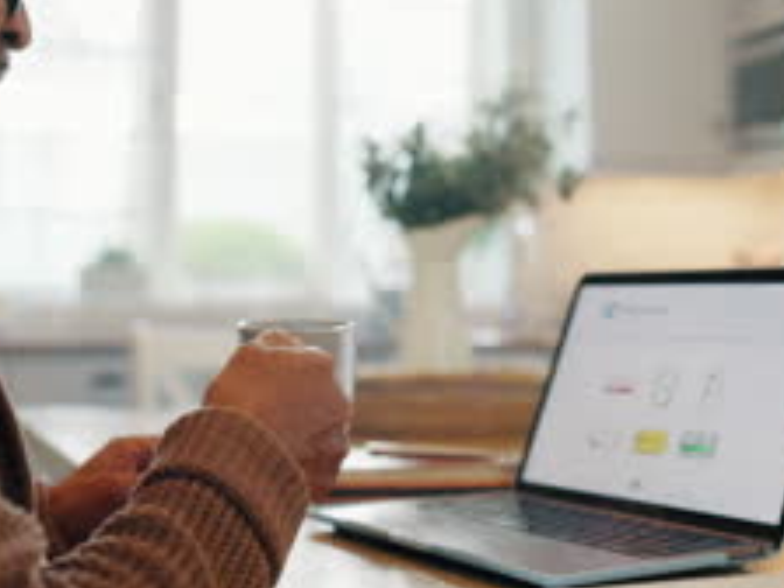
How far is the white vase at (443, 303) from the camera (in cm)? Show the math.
Opposite edges: (444, 222), (437, 371)
True size ≈ 23.7 cm
Size in pixels = √((444 − 437)² + (371 − 222)²) = 149 px
Focal length ≈ 1320 px
Distance from the camera = focal length × true size / size in pixels = 1320 × 23.7 / 149 = 210.0 cm
